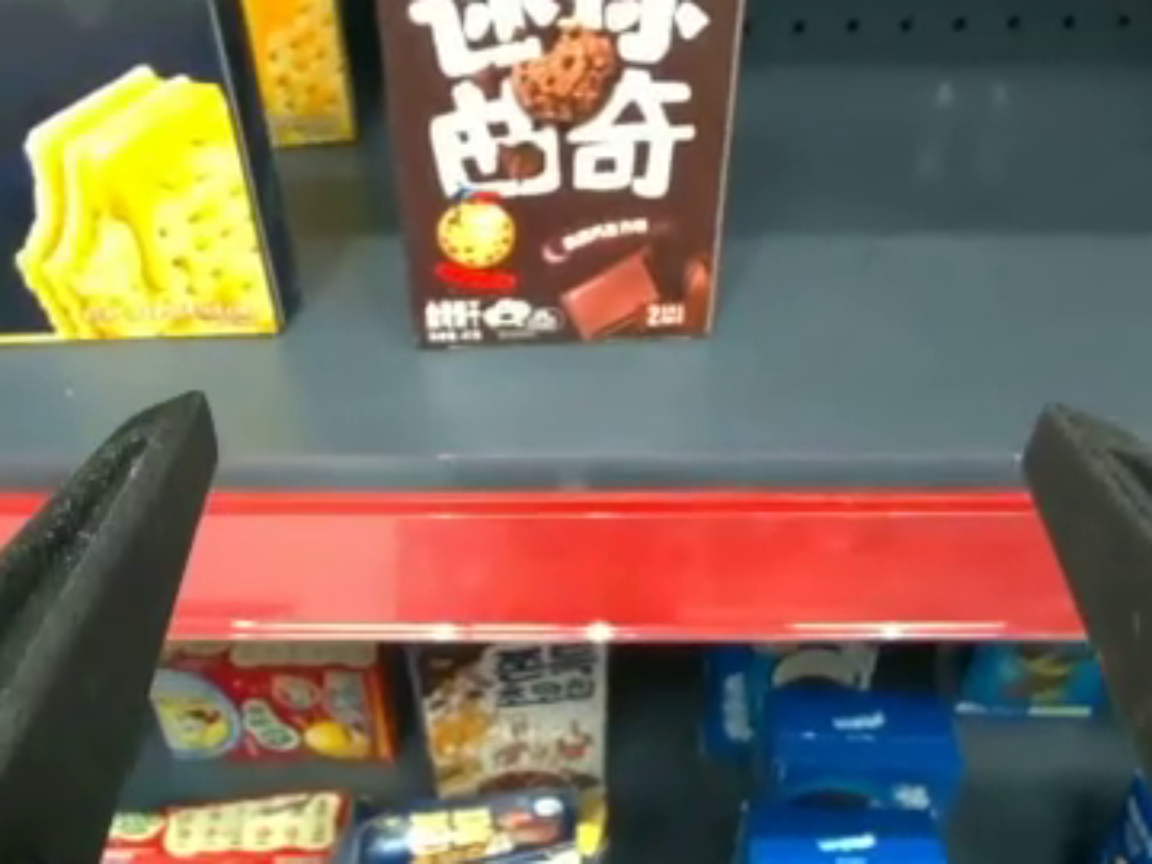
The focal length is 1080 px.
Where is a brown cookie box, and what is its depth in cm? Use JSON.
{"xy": [555, 113], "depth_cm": 27.4}
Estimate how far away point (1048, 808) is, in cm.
64.3
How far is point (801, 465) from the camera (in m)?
0.284
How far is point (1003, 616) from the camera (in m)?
0.284
